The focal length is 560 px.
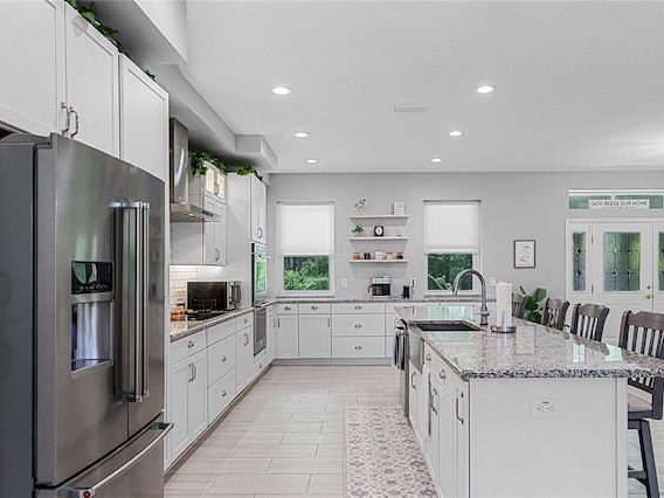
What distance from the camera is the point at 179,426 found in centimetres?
359

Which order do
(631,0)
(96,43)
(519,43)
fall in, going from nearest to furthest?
(96,43) → (631,0) → (519,43)

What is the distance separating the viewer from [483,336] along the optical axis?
3301 millimetres

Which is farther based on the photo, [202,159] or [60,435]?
[202,159]

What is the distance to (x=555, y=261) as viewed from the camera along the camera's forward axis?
25.9ft

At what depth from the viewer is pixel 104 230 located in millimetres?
2015

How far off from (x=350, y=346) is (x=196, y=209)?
348cm

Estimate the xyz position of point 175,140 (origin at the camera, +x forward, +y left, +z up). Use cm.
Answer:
(442, 122, 85)

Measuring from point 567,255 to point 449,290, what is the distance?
175 cm

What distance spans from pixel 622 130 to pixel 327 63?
135 inches

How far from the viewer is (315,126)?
5389 mm

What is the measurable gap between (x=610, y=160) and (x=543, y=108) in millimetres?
2998

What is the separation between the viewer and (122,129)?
261 cm

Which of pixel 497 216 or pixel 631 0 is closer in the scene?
pixel 631 0

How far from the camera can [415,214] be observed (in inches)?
314

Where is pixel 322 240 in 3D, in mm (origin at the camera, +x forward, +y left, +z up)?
(8116, 142, 127)

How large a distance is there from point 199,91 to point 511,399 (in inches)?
128

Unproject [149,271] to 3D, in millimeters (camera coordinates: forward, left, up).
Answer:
(2336, 755, -94)

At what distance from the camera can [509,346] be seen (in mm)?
2845

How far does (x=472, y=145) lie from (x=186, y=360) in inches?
159

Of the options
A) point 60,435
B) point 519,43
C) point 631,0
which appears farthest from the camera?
point 519,43

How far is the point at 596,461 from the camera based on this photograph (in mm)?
2204

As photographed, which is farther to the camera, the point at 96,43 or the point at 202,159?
the point at 202,159
